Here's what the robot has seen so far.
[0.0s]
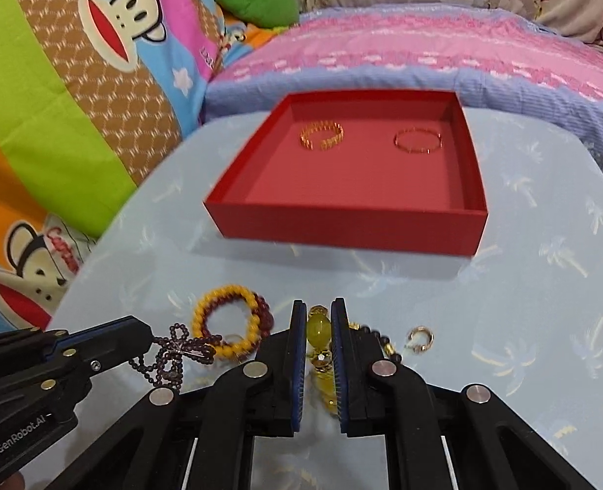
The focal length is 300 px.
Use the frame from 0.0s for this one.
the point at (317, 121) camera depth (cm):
42.1
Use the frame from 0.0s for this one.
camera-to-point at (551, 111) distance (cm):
33.5
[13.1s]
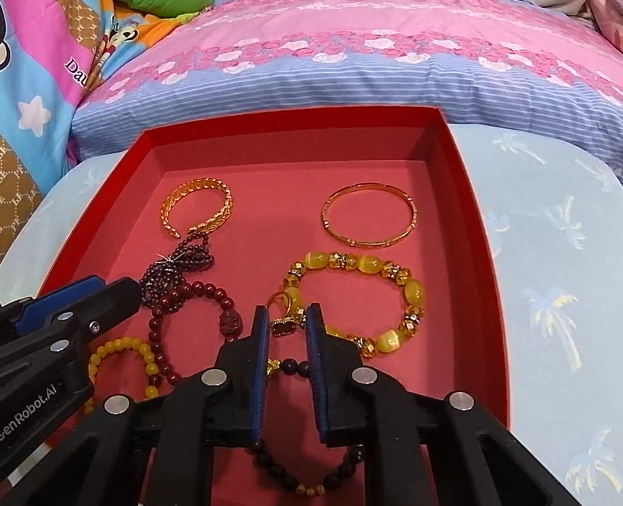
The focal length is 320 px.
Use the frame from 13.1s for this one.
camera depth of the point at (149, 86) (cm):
33.3
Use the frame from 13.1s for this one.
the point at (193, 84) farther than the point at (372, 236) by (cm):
11.6
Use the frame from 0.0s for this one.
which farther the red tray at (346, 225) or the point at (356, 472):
red tray at (346, 225)
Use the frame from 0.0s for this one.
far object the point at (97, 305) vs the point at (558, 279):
point at (97, 305)
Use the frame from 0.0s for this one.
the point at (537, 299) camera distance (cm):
18.3
